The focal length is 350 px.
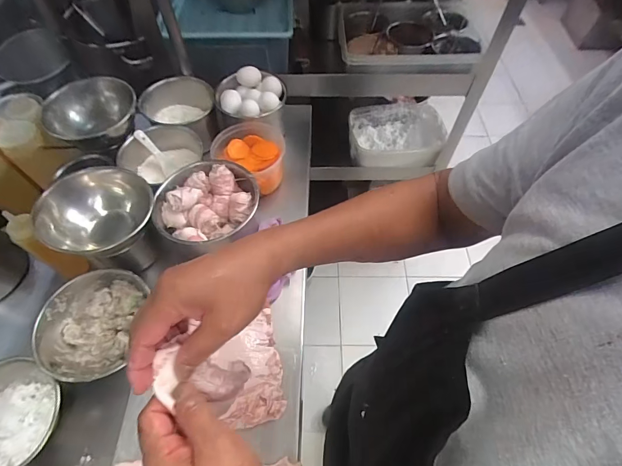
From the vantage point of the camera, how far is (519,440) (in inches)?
7.38

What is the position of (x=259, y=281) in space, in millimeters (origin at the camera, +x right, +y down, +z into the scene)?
(-44, 41, 301)

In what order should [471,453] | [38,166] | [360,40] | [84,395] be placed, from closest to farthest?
1. [471,453]
2. [84,395]
3. [38,166]
4. [360,40]

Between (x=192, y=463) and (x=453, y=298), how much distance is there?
232mm

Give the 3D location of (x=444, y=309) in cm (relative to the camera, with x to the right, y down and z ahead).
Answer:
(10.9, 6.3, 28.7)

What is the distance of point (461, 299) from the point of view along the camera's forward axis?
0.267 metres

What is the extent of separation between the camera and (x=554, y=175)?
238 millimetres

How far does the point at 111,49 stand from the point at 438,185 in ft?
2.662

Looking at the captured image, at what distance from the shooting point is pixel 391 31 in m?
0.889

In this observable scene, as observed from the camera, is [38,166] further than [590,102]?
Yes

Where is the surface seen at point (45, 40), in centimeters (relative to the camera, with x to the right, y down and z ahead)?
(-72.4, -52.7, 96.1)

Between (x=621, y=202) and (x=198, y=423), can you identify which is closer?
(x=621, y=202)

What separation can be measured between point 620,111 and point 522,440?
19.8 cm

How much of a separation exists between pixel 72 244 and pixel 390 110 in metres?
0.981

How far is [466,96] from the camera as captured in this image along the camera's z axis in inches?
34.58

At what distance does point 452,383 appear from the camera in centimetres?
23.5

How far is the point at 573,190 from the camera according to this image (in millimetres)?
222

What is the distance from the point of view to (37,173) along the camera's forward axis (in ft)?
2.157

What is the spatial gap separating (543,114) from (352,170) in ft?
2.713

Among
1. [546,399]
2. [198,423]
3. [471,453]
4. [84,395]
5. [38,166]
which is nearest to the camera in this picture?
[546,399]

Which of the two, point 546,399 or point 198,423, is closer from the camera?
point 546,399

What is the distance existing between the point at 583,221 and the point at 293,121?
0.762 meters

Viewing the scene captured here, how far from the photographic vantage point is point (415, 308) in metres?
0.338
